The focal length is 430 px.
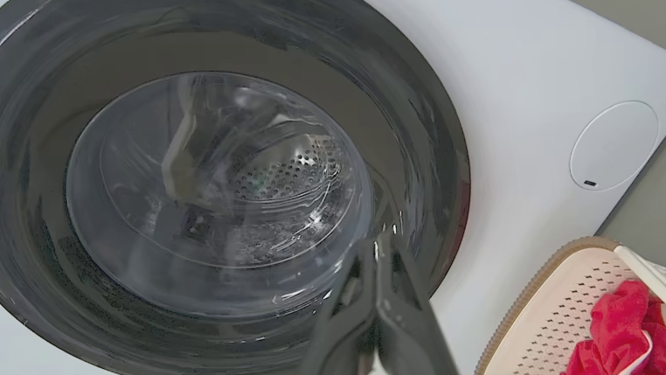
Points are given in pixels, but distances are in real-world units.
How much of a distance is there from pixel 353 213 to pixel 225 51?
219 millimetres

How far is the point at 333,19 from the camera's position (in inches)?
12.72

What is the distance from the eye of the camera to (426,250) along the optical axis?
18.17 inches

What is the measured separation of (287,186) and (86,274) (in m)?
0.221

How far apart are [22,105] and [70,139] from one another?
0.157ft

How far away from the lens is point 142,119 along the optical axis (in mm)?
396

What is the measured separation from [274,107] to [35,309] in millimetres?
307

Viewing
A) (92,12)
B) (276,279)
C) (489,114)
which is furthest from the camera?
(276,279)

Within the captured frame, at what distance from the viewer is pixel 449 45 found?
359 millimetres

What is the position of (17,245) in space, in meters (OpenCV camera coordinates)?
(-0.286, 0.053, 0.407)

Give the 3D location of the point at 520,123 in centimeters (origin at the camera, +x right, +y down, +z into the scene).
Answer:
(18.6, -6.2, 40.7)

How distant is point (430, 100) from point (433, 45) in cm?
4.8

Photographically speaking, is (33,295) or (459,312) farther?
(459,312)

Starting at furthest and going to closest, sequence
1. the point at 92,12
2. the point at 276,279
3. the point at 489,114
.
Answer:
1. the point at 276,279
2. the point at 489,114
3. the point at 92,12

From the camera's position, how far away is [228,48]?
0.337 meters

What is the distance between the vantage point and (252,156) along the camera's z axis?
0.444m

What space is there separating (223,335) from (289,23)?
0.372 metres

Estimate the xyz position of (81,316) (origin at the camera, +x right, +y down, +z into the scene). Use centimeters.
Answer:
(-26.0, 13.5, 46.6)

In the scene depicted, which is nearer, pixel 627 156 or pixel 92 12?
pixel 92 12

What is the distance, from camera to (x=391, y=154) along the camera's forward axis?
402 millimetres

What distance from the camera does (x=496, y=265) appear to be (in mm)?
514

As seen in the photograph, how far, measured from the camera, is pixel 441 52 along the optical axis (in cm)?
36.3
